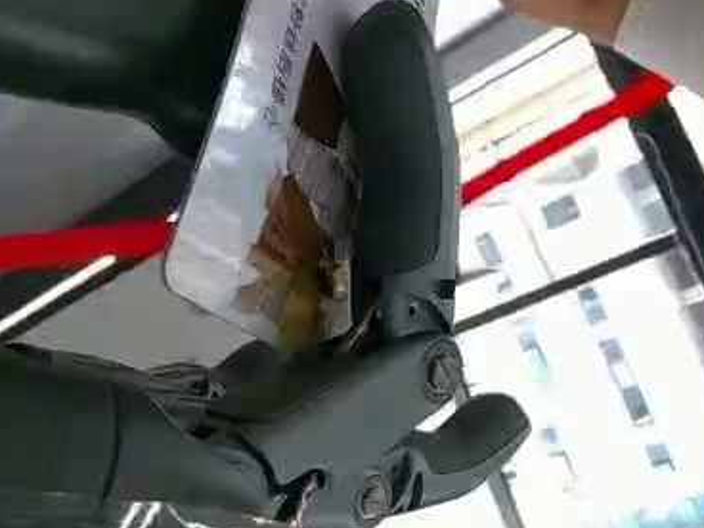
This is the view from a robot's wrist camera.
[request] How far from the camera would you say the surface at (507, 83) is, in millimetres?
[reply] 3998 millimetres
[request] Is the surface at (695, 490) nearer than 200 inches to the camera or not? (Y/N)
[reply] Y
